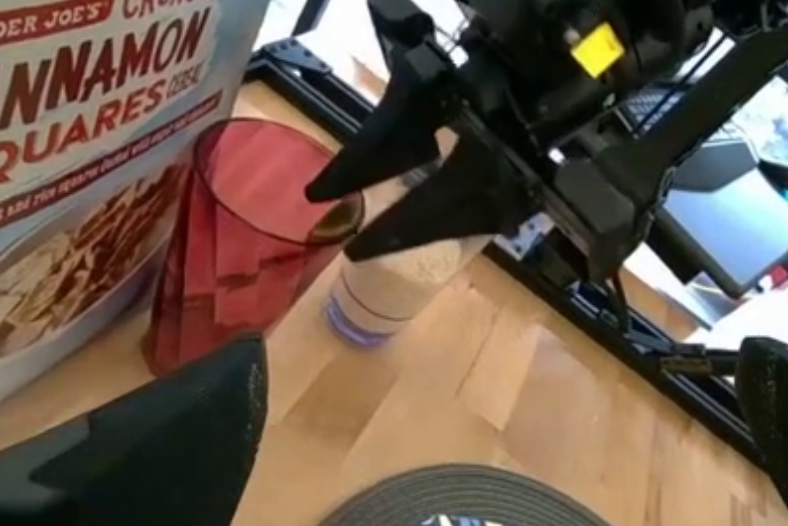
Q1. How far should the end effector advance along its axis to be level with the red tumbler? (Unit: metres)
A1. 0.182

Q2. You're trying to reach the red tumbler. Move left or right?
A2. left

